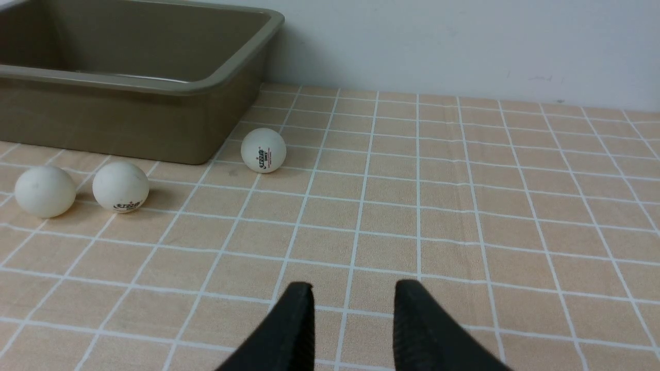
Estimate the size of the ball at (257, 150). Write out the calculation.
Real size ≈ 3.9 cm
Endpoints: (241, 150), (286, 150)
Size in the image = 286 - 241 = 45 px
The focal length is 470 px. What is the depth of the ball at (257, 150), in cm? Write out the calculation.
Distance = focal length * real size / size in the image = 470 * 3.9 / 45 = 40.7 cm
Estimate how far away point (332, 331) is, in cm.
29.0
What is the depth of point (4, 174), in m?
0.41
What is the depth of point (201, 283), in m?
0.32
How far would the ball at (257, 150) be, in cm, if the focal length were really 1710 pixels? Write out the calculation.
Distance = focal length * real size / size in the image = 1710 * 3.9 / 45 = 148.2 cm
